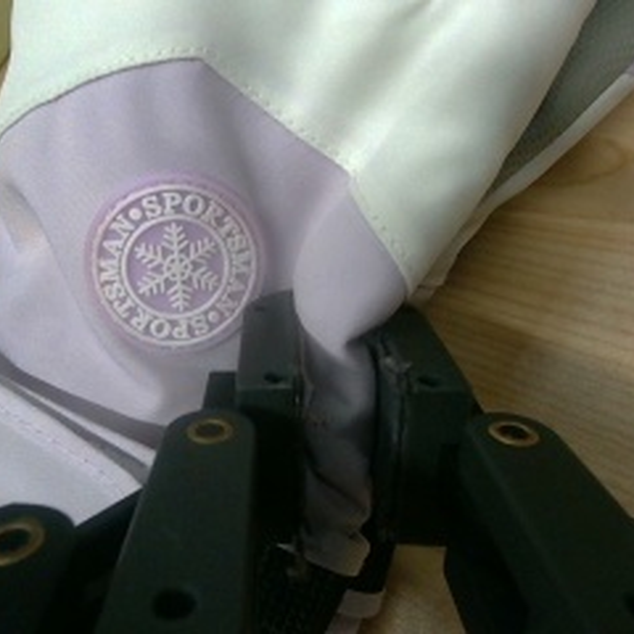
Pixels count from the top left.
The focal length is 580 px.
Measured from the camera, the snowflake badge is 92 millimetres away.
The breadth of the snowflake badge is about 27 millimetres.
